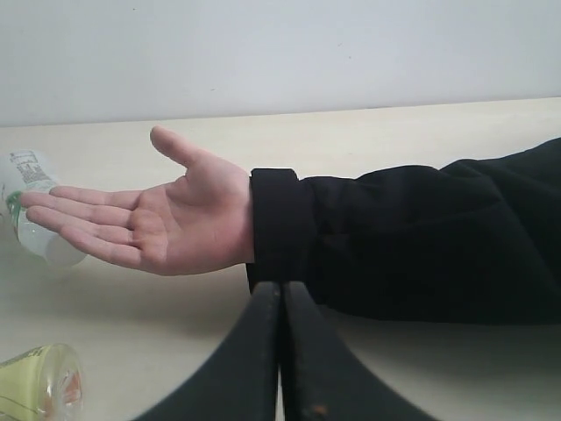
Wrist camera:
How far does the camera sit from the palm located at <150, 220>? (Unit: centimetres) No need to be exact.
around 30 cm
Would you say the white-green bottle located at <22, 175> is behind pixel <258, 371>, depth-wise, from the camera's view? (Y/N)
Y
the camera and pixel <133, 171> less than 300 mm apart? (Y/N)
N
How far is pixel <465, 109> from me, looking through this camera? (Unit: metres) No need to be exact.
around 0.65 m
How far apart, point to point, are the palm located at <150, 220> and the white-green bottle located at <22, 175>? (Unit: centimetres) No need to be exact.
around 21 cm
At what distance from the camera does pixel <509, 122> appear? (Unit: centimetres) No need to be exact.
around 61 cm
